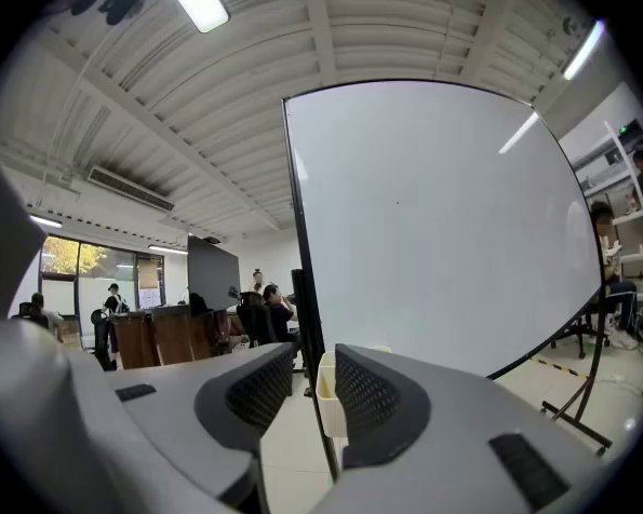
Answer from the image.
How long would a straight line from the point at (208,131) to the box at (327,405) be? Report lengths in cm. My estimate is 241 centimeters.
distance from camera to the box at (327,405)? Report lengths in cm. Its depth is about 17 centimeters.
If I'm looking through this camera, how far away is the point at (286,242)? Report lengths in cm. It's roughly 387 centimeters from the lens.
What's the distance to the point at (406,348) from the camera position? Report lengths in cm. It's about 26 centimeters away.
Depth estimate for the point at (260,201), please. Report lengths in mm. It's 3059 millimeters away.
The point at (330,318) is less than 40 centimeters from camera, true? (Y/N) Y
